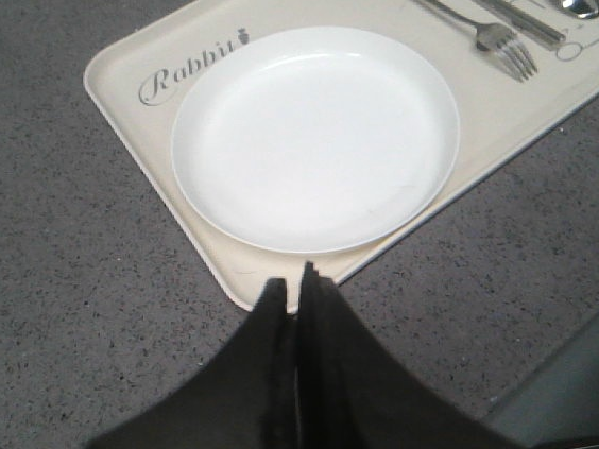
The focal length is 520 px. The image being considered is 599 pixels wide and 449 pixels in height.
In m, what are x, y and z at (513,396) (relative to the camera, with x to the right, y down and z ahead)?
(0.104, 0.083, 0.260)

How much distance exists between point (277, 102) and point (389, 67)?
83 millimetres

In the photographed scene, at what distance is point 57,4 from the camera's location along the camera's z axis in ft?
1.522

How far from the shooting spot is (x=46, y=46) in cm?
43.6

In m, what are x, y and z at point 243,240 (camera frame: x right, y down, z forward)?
(-0.032, 0.009, 0.302)

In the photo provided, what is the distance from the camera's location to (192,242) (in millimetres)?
307

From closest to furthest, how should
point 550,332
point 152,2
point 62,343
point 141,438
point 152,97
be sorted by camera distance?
point 141,438, point 550,332, point 62,343, point 152,97, point 152,2

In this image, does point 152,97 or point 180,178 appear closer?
point 180,178

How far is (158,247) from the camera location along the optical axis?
324 mm

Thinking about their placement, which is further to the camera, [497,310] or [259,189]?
[259,189]

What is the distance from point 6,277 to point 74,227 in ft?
0.158

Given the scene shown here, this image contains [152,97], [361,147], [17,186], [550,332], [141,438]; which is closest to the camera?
[141,438]

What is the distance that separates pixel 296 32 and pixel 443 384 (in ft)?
0.851

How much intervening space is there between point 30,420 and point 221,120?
0.697 feet

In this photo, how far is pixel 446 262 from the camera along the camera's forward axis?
298 millimetres

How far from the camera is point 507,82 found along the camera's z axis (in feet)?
1.168

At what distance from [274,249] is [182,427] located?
233mm

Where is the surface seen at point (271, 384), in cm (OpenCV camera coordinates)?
(-0.4, 2.3, 7.6)

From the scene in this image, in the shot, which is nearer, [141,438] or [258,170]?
[141,438]

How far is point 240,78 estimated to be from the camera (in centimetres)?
37.5

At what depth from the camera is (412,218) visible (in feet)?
0.976

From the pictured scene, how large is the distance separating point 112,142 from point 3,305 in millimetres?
128

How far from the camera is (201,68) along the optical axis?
0.398 meters
